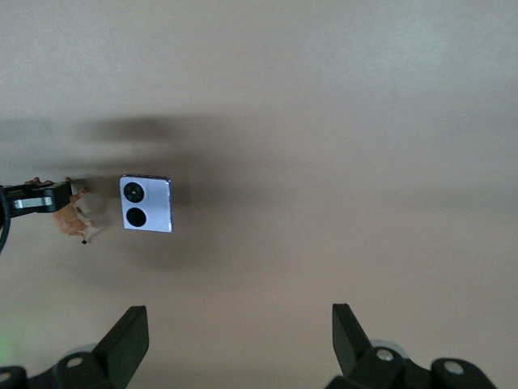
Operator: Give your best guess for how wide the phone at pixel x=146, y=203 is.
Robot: 0.075m
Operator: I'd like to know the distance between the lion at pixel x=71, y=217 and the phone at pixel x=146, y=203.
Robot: 0.114m
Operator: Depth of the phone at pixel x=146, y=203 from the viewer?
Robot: 0.463m
